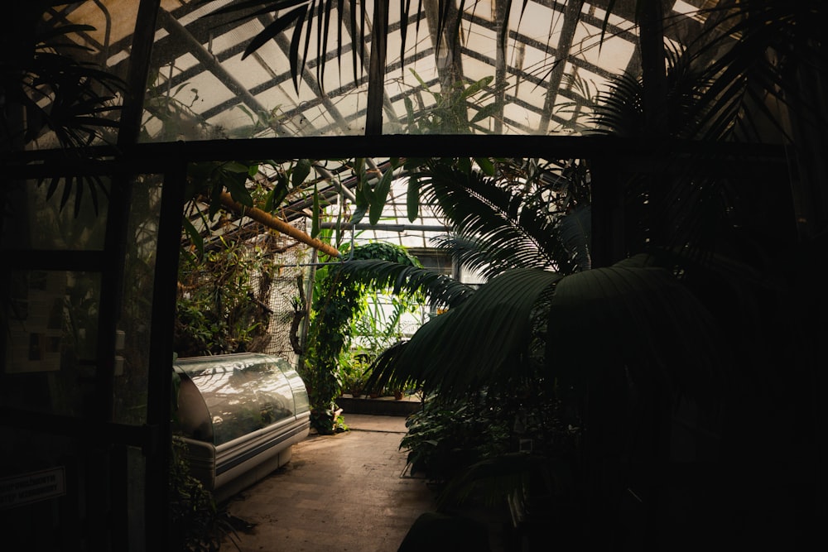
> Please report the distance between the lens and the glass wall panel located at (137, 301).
approx. 3.02m
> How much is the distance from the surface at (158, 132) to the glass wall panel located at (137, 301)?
approx. 0.85m
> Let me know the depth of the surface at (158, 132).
approx. 2.93m
